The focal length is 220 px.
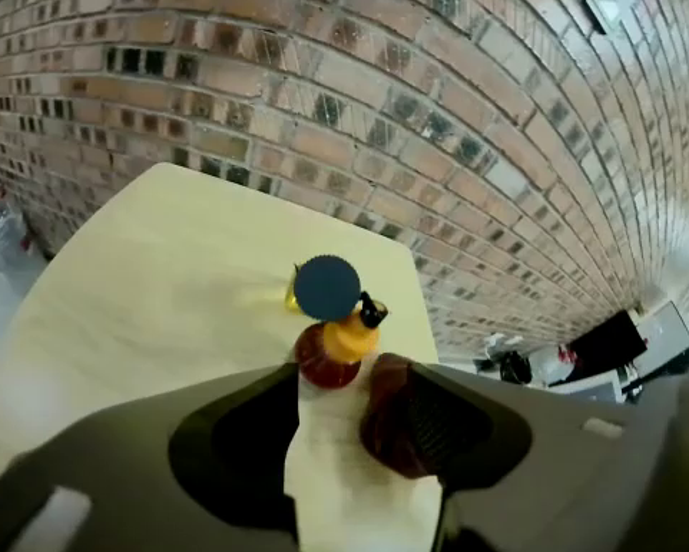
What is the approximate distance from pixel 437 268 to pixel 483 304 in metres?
0.347

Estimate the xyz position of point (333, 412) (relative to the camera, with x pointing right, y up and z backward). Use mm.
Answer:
(-14, -159, -231)

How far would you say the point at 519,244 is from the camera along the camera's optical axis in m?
0.511

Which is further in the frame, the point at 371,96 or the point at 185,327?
the point at 371,96

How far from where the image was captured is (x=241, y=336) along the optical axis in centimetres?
24.0

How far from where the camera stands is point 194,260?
26.6cm

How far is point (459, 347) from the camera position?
1.123 metres

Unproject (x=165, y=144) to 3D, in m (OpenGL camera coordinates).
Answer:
(-0.360, 0.257, -0.315)

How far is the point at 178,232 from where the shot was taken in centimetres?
27.8

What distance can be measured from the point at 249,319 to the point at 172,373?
10.8cm

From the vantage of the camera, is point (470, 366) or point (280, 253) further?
point (470, 366)

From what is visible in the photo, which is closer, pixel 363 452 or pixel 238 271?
pixel 363 452

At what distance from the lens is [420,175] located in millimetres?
381

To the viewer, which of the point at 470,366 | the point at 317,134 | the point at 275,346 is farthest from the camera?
the point at 470,366

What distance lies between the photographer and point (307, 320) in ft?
0.950

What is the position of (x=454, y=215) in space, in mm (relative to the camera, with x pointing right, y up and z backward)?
(253, 137, -451)

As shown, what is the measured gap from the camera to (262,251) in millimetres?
326

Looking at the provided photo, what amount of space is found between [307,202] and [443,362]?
4.450 feet

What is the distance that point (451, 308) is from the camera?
0.776m

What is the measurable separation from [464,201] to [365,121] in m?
0.272

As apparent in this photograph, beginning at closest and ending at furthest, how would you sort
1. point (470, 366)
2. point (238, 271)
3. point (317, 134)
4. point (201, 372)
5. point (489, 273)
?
1. point (201, 372)
2. point (238, 271)
3. point (317, 134)
4. point (489, 273)
5. point (470, 366)

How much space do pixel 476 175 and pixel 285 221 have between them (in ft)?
1.283

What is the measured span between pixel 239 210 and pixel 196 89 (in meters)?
0.231
